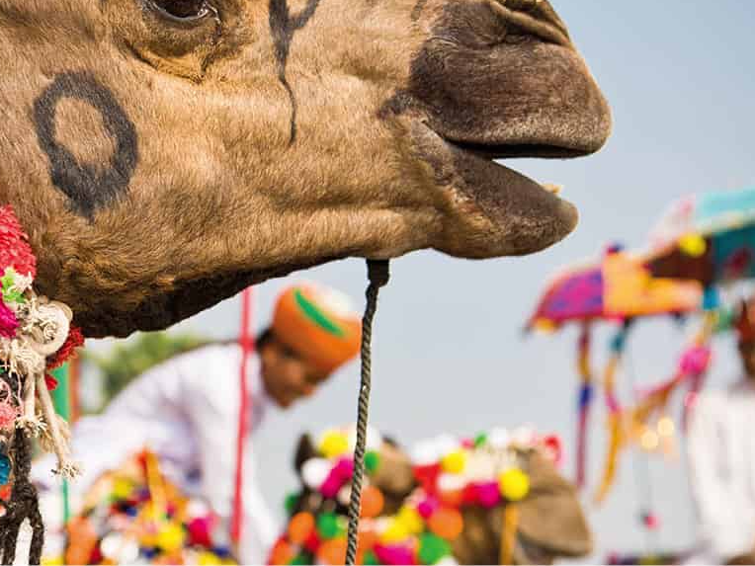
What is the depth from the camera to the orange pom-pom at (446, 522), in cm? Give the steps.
Edges: (426, 523), (462, 523)
Physical span across the view ~ 20.0 cm
Span in the image = 462 - 426 = 36 px
Focal length ~ 1510 px
Depth = focal length * physical span / span in the image = 1510 * 20.0 / 36 = 838.9 cm
